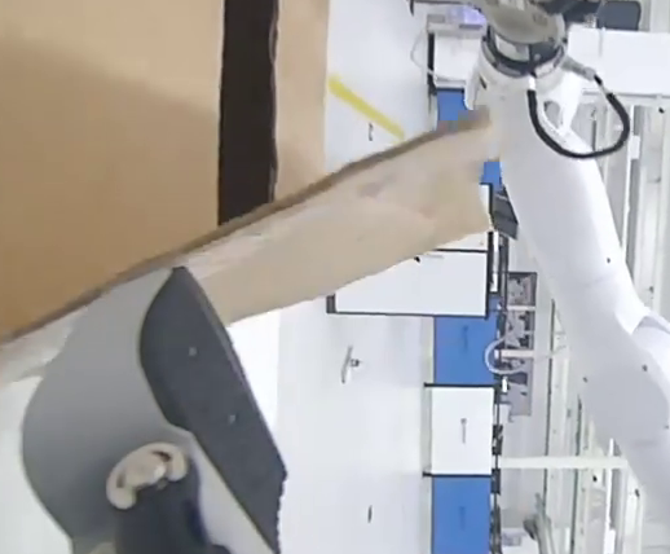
Order the surface at x=313, y=454 and the surface at x=54, y=443 by distance to the camera: which is closest?
a: the surface at x=313, y=454
b: the surface at x=54, y=443
b: the surface at x=54, y=443
How do the surface at x=608, y=542 and the surface at x=211, y=413 compare, which is closer to the camera?
a: the surface at x=211, y=413
b: the surface at x=608, y=542
a: the surface at x=211, y=413
The surface at x=313, y=454 is how far from the surface at x=348, y=133?
a: 121cm
b: 174cm
b: 174cm
